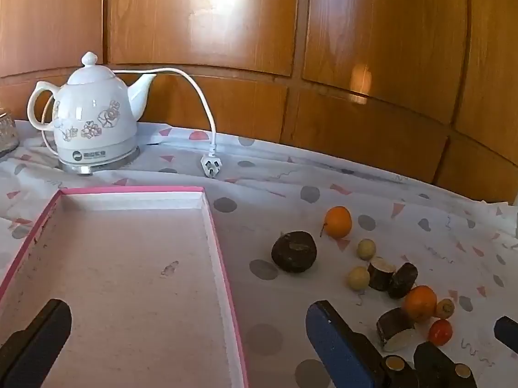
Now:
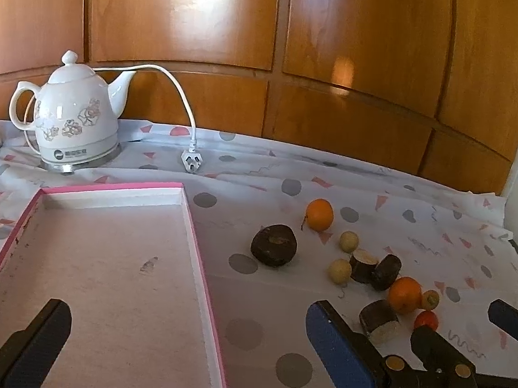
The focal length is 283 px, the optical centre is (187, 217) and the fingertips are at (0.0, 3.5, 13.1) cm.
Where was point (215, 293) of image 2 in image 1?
[237, 298]
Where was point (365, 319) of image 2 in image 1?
[383, 327]
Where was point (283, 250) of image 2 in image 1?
[303, 256]
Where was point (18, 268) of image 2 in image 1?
[36, 269]
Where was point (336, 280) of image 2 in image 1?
[354, 287]
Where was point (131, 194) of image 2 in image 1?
[151, 197]
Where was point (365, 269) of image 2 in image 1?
[382, 277]
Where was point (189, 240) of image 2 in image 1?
[210, 245]
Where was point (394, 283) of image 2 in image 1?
[411, 292]
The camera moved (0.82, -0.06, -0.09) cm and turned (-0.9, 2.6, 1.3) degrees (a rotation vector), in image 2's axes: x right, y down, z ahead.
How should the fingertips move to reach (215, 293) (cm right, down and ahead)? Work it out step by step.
Match in image 1: (237, 298)
Lens distortion: small
Corrected for the turn = (237, 298) rotated by (0.9, -2.6, -1.3) degrees = (225, 292)
Disparity in x = 225 - 215 = 10 px
Pixels from centre = 225 - 187 = 38 px
Depth = (focal length · move right - pixels from centre · move ahead) / disparity = (283 · 0.82 - 38 · (-0.09)) / 10 = (232.06 - (-3.42)) / 10 = 235.48 / 10 = 23.5 cm
Right of the camera ≈ 2.4 cm
Down from the camera ≈ 6.5 cm
From the fingertips = (right, down, depth) - fingertips = (2.4, 6.5, 23.5) - (0.0, 3.5, 13.1) = (2.4, 3.0, 10.4) cm
Between the fingers? no
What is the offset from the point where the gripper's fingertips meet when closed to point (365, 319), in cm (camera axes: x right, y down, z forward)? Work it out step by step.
Match in image 1: (383, 327)
Lens distortion: too large to triangulate
Depth by eye ≈ 20.2 cm
Right of the camera ≈ 15.8 cm
Down from the camera ≈ 9.1 cm
From the fingertips = (right, down, depth) - fingertips = (15.8, 9.1, 20.2) - (0.0, 3.5, 13.1) = (15.8, 5.6, 7.1) cm
Between the fingers? no
